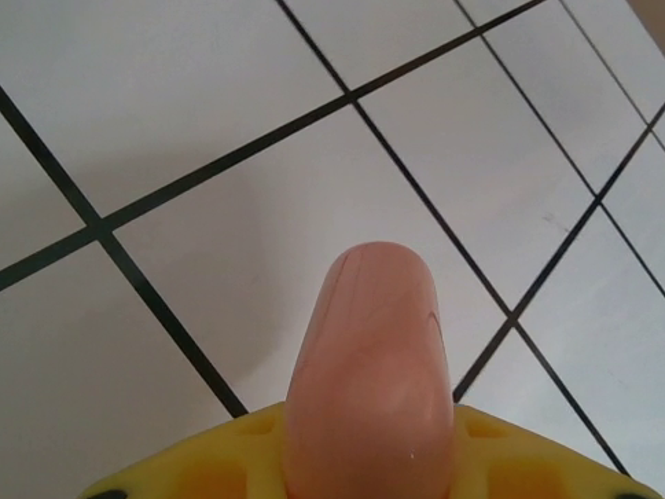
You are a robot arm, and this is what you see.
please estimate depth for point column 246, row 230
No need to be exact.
About 16 centimetres from the camera.
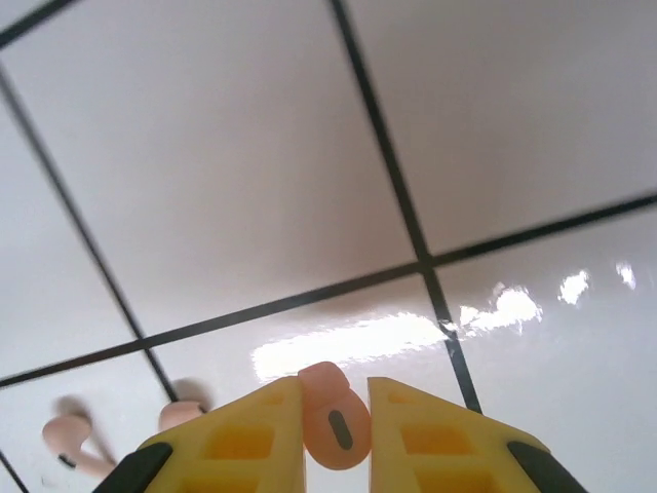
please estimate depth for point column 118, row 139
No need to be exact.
About 12 centimetres from the camera.
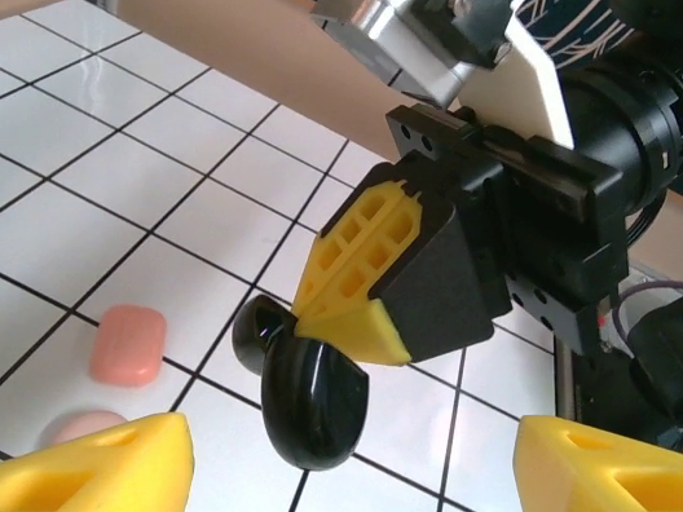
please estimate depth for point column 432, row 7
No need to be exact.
About 12 centimetres from the camera.
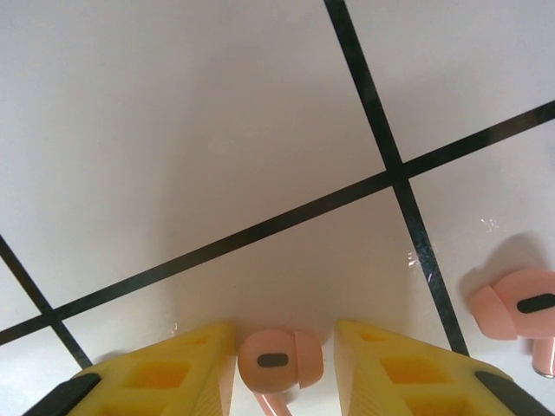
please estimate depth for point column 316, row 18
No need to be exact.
About 7 centimetres from the camera.
